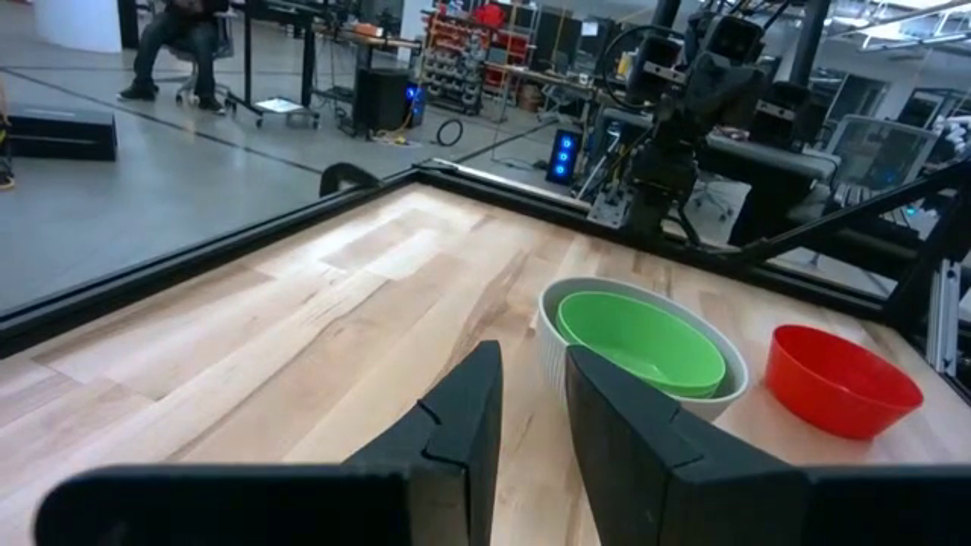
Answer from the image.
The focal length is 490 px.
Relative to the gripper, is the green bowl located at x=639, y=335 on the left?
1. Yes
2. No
2
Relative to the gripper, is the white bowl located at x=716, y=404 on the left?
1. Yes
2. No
2
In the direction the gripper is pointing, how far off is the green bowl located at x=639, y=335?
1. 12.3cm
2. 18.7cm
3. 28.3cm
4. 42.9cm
3
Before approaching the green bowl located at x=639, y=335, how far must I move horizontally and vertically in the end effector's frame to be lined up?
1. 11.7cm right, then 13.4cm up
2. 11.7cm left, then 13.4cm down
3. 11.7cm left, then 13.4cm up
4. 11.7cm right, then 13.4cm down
4
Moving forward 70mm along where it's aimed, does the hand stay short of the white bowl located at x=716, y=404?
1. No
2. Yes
2
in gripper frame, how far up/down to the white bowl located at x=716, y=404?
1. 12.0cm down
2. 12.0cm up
1
